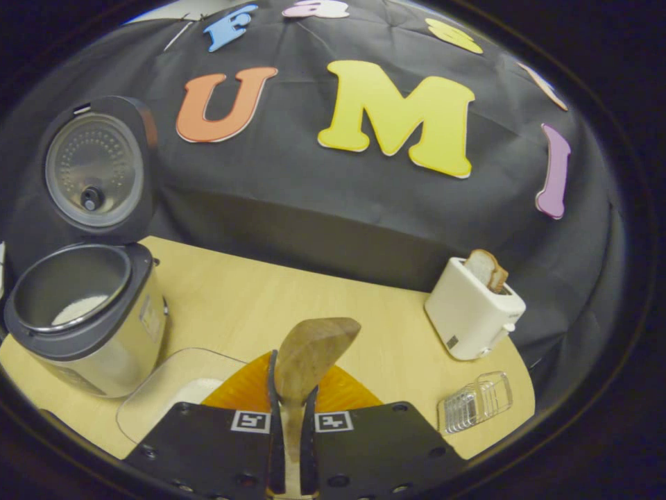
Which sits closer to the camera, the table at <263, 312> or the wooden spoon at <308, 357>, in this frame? wooden spoon
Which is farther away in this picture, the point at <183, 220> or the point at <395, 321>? point at <183, 220>
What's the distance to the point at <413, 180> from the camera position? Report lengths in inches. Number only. 19.0
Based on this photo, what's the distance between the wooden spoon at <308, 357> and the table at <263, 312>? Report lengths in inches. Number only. 14.3
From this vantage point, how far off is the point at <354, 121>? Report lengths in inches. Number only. 18.0
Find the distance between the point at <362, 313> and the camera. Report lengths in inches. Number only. 18.8
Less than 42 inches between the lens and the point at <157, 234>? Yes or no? yes
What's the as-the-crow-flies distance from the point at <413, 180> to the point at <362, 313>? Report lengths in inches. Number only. 14.1
